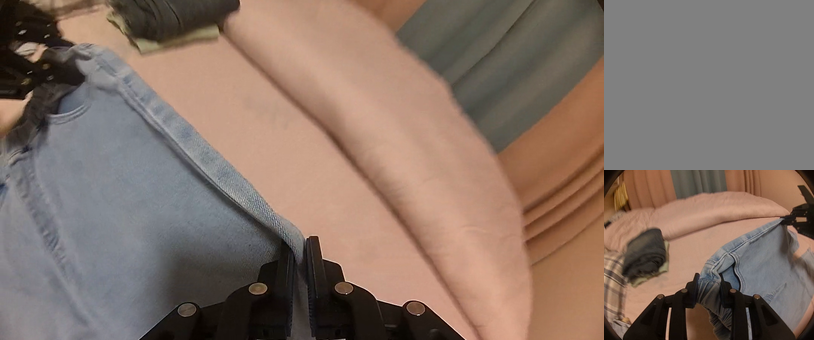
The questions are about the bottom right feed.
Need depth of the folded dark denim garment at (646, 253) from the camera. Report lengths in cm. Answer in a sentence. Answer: The folded dark denim garment at (646, 253) sits 21.3 centimetres from the camera.
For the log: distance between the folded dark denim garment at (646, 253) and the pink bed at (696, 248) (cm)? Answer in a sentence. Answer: The 3D distance between the folded dark denim garment at (646, 253) and the pink bed at (696, 248) comes to 18.8 centimetres.
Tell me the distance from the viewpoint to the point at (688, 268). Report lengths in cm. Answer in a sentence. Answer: The point at (688, 268) appears at a camera distance of 25.1 centimetres.
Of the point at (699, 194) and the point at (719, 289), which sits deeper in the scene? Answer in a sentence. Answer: Between the point at (699, 194) and the point at (719, 289), the object deeper in the scene is the point at (699, 194).
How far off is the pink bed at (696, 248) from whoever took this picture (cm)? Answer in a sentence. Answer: From the lens, the pink bed at (696, 248) is about 30.6 centimetres away.
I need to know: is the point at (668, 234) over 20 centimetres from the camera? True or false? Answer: True
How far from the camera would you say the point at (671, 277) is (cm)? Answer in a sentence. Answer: The depth of the point at (671, 277) is 23.6 centimetres.
